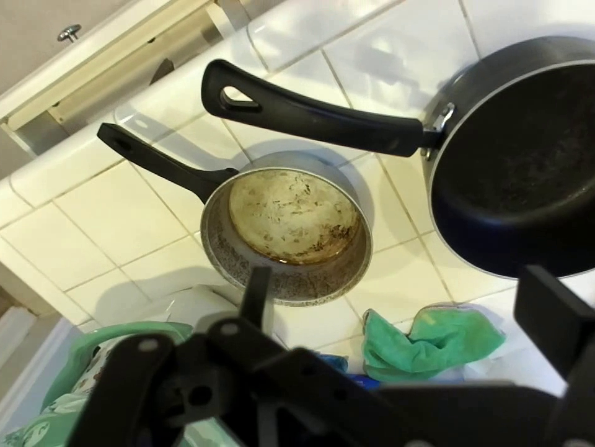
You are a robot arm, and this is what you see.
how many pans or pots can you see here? two of them
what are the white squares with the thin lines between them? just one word tiles
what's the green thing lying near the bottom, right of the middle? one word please cloth
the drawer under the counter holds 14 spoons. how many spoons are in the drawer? 14 spoons
The point near (558, 168): more than 70 cm from the lens or not? No
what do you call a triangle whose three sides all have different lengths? it's called a scalene triangle.
